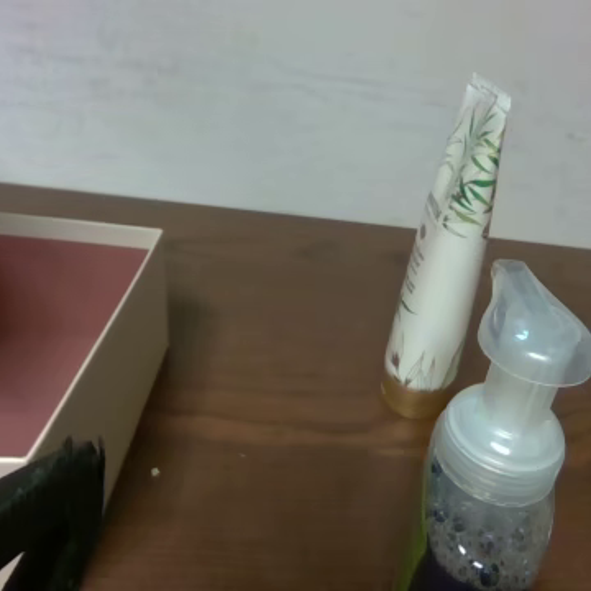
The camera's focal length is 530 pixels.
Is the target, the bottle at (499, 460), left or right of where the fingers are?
right
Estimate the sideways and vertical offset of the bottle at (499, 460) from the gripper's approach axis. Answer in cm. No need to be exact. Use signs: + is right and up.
[4, -4]
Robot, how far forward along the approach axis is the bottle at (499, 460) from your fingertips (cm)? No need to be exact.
6
